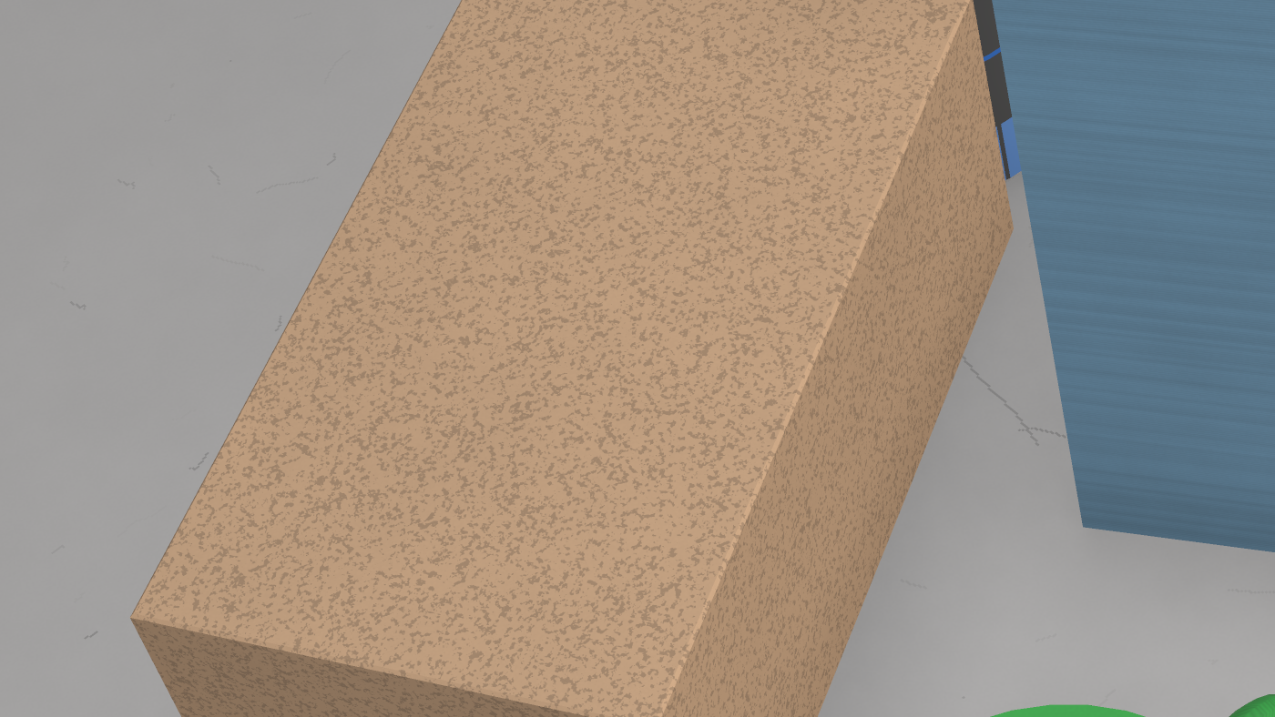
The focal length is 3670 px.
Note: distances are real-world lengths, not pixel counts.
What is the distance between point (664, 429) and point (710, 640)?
0.055 m

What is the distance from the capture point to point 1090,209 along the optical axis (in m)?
0.808

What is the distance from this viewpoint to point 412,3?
1070 millimetres

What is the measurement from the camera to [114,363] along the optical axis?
1.002 metres

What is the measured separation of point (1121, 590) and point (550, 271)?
0.522ft

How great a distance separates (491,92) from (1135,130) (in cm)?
19.4

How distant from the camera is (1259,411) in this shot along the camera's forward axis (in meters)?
0.846

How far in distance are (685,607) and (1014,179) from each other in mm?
226

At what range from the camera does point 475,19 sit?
0.930 m

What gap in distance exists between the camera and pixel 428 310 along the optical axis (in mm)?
870

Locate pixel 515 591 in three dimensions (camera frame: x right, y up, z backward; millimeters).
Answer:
(-27, -52, -812)

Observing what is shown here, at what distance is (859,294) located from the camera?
859 mm

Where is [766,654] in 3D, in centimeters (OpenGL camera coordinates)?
(3.0, -6.8, -84.0)

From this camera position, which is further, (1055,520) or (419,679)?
(1055,520)

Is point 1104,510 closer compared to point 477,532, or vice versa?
point 477,532

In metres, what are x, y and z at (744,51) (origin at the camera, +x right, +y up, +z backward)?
(0.026, 0.076, -0.904)

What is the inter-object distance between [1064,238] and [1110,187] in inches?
0.89

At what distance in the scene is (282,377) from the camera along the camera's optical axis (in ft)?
2.840

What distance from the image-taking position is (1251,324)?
2.696ft

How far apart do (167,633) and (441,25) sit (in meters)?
0.286
